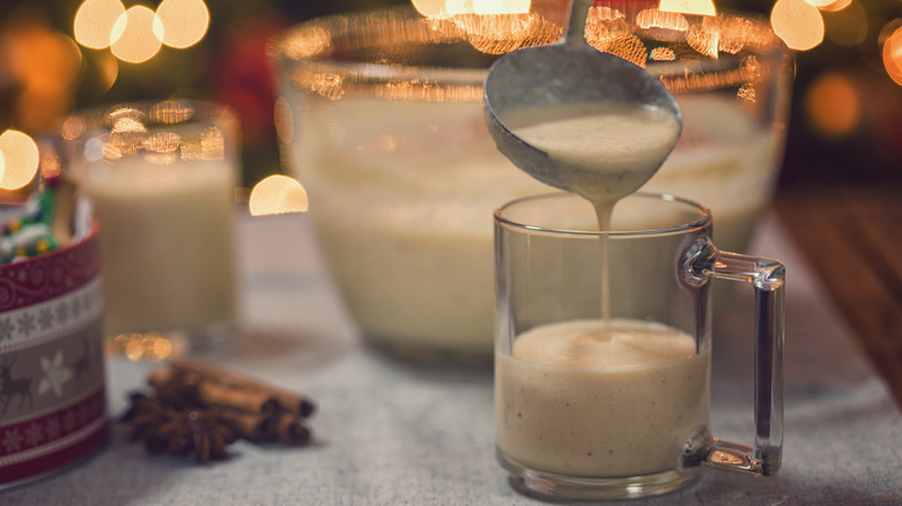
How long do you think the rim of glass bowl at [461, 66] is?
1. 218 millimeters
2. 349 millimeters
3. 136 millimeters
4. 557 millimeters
1.
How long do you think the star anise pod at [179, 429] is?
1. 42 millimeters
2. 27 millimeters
1.
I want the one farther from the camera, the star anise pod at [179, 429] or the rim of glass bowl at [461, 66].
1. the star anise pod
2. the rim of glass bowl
2.
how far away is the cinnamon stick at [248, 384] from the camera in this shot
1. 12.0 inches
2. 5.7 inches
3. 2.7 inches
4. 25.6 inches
4.
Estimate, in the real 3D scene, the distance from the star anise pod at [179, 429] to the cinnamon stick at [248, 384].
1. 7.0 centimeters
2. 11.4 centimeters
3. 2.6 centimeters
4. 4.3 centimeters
4.
